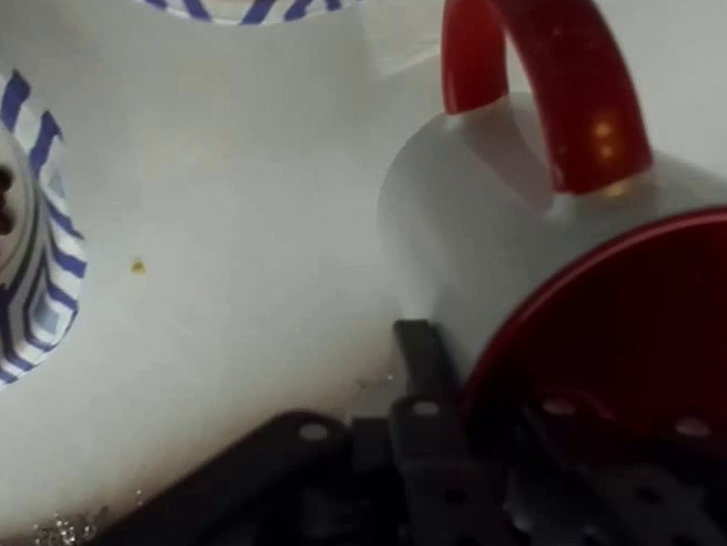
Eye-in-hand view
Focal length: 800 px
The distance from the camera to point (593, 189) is 138 millimetres.
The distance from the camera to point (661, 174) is 138 millimetres.
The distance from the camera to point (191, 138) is 274 millimetres.
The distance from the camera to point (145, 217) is 287 millimetres.
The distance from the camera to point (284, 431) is 119 millimetres.
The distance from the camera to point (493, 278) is 146 millimetres.
